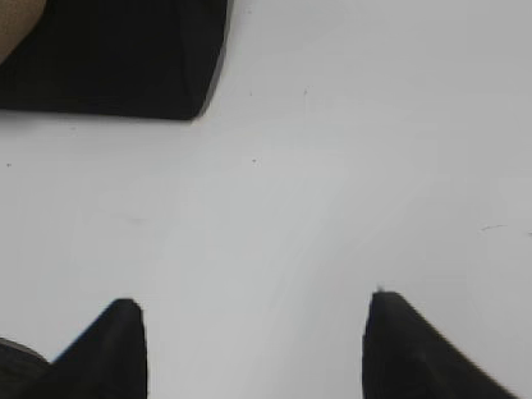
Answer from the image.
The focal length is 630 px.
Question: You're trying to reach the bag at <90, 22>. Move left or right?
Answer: left

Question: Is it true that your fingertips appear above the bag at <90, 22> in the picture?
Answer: no

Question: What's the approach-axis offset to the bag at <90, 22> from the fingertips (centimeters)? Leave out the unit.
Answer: 24.5

